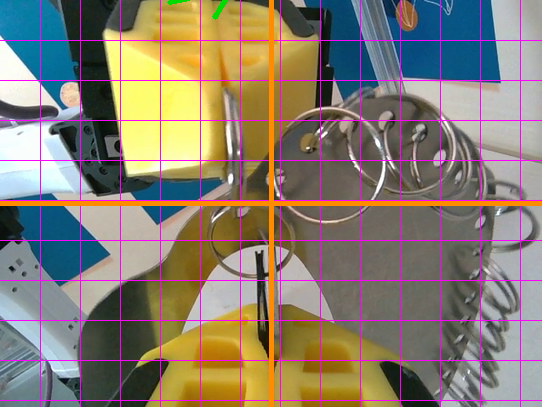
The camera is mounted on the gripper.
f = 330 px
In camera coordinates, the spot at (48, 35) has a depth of 57 cm.
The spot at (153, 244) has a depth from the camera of 77 cm.
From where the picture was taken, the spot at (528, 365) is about 34 cm away.
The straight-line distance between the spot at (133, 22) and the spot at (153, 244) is 74 cm.
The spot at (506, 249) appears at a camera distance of 44 cm.
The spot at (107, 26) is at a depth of 7 cm.
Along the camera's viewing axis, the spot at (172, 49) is 7 cm out.
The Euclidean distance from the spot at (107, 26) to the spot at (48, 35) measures 66 cm.
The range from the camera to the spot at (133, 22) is 8 cm.
